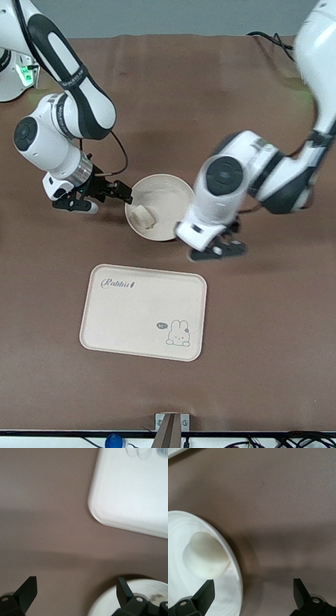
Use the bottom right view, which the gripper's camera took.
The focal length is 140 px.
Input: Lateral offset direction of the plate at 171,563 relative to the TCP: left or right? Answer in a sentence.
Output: The side of the gripper that the plate at 171,563 is on is the left.
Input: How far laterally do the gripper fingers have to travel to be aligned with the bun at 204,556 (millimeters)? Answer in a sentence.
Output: The TCP must translate sideways to align with the bun at 204,556, by 68 millimeters left.
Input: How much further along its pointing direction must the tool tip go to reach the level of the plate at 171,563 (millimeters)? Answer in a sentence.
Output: In the gripper's forward direction, the gap from the tips to the plate at 171,563 measures 86 millimeters.
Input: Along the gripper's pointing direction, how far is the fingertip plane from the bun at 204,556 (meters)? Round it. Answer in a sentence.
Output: Depth-wise, along the approach, the bun at 204,556 lies in front of the fingers by 0.02 meters.
